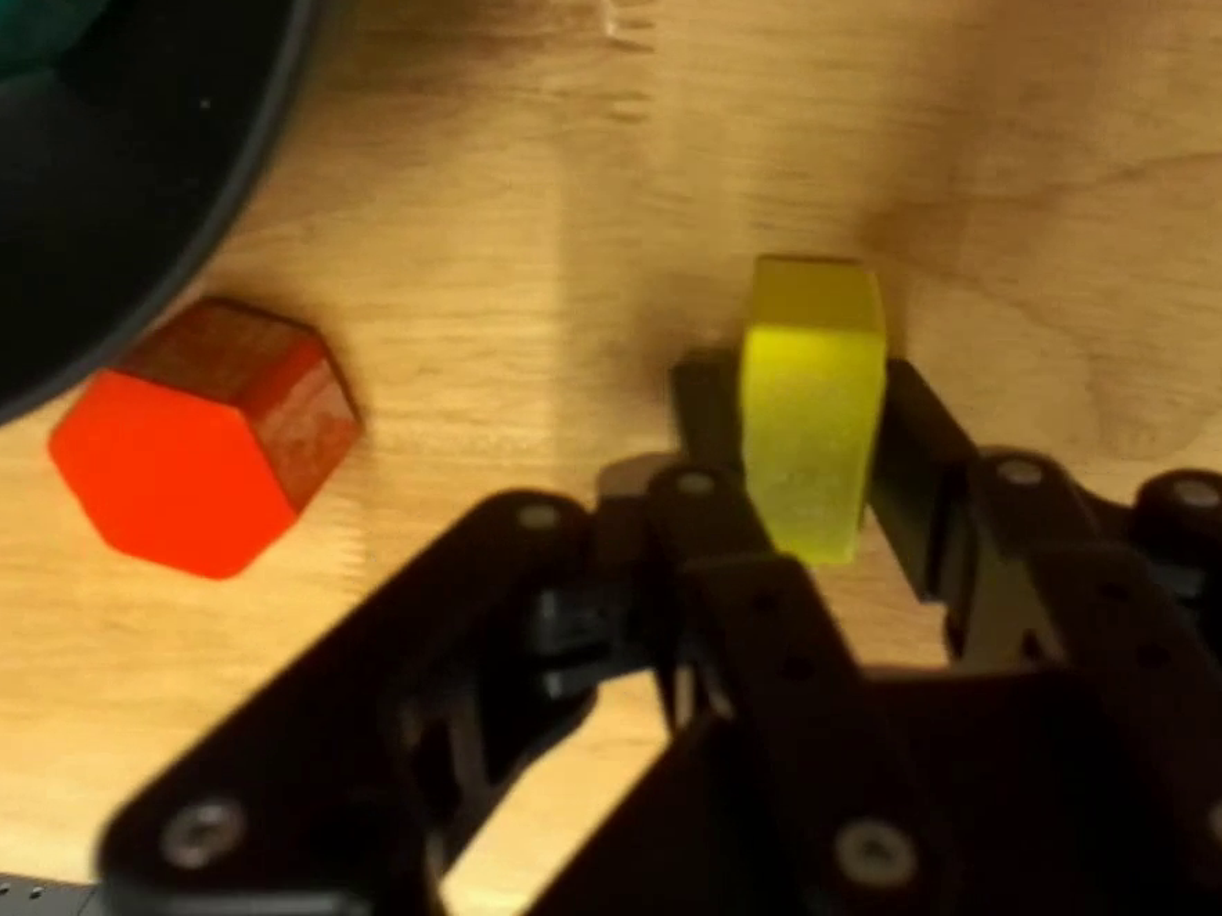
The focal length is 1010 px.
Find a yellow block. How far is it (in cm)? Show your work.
Position in the image: (814, 404)
Edge pixels: (740, 407), (881, 415)
Size in the image = √((881 − 740)² + (415 − 407)²) = 141 px
Physical size ≈ 2.0 cm
Depth = focal length × physical size / size in the image = 1010 × 2.0 / 141 = 14.3 cm
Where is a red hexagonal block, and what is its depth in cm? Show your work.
Position in the image: (180, 473)
Edge pixels: (97, 531), (328, 347)
Size in the image = √((328 − 97)² + (531 − 347)²) = 295 px
Physical size ≈ 4.9 cm
Depth = focal length × physical size / size in the image = 1010 × 4.9 / 295 = 16.8 cm
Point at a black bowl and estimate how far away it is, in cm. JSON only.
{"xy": [284, 100], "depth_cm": 10.7}
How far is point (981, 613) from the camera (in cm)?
11.6
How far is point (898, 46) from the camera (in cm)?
15.2
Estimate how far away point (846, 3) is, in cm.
15.1
